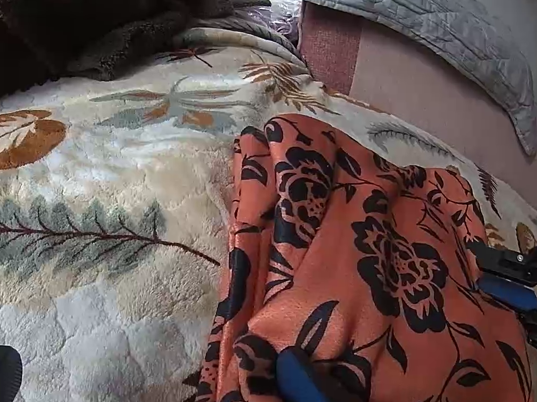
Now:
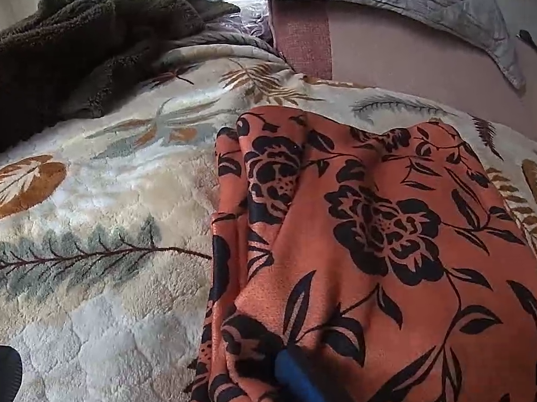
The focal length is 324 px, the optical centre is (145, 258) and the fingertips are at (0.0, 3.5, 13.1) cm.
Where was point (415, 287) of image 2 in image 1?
[421, 335]
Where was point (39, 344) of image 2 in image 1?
[16, 331]
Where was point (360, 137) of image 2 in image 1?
[381, 166]
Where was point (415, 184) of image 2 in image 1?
[428, 230]
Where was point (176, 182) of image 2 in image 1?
[190, 171]
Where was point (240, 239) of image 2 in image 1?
[261, 255]
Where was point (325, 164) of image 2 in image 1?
[352, 189]
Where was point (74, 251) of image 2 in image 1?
[65, 226]
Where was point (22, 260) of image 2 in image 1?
[5, 227]
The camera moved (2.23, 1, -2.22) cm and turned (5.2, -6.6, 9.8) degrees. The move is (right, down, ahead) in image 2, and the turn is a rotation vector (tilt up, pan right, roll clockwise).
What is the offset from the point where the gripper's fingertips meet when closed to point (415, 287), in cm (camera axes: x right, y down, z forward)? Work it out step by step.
Match in image 1: (421, 335)
Lens distortion: too large to triangulate
Estimated depth: about 10.4 cm
Right of the camera: about 11.8 cm
Down from the camera: about 1.3 cm
Offset = (right, down, depth) - fingertips = (11.8, 1.3, 10.4) - (0.0, 3.5, 13.1) = (11.8, -2.2, -2.7) cm
Would closing now pinch that exact spot? no
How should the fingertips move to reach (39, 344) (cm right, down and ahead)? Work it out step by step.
Match in image 1: (16, 331)
Lens distortion: noticeable, but triangulation still works here
Corrected for the turn = (16, 331) rotated by (-5.2, 6.6, -9.8) degrees = (71, 377)
Disparity in y = 377 - 344 = 33 px
Pixels from centre = 377 - 258 = 119 px
Depth = (focal length * move down - pixels from centre * move ahead) / disparity = (324 * 1 - 119 * (-2.22)) / 33 = (324 - (-264.18)) / 33 = 588.18 / 33 = 17.8 cm
Right of the camera: about -6.2 cm
Down from the camera: about 5.0 cm
Offset = (right, down, depth) - fingertips = (-6.2, 5.0, 17.8) - (0.0, 3.5, 13.1) = (-6.2, 1.5, 4.7) cm
Would closing now pinch that exact spot? no
